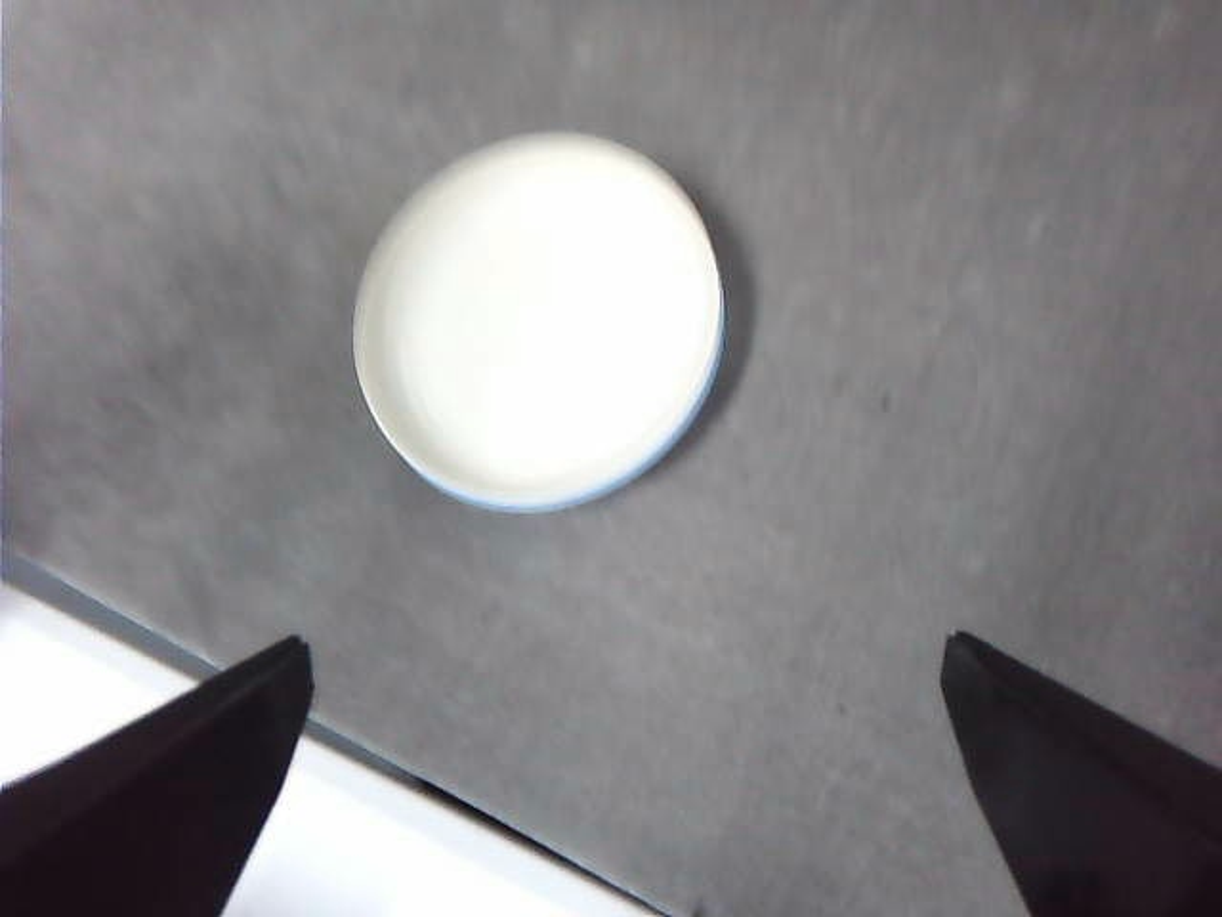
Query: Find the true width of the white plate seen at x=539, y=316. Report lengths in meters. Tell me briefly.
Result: Maybe 0.206 m.
